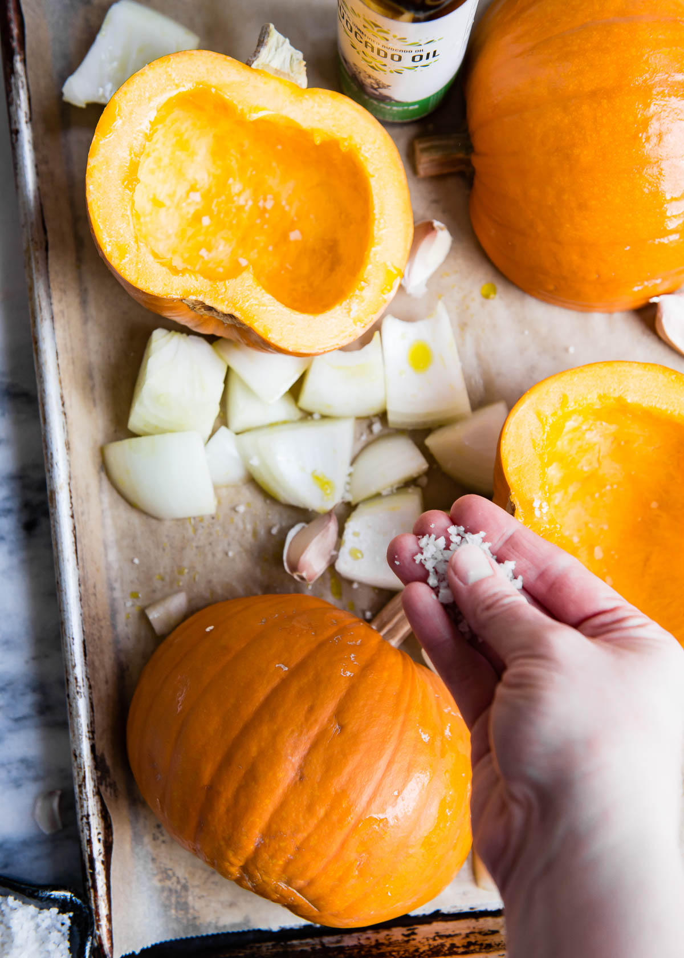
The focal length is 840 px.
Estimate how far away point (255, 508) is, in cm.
38.7
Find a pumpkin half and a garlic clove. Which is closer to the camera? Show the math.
Pumpkin half: at (302, 759), depth ≈ 30.7 cm
Garlic clove: at (426, 255), depth ≈ 38.4 cm
Comparison: 30.7 < 38.4
Answer: pumpkin half
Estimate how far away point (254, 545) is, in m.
0.386
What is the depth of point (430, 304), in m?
0.393
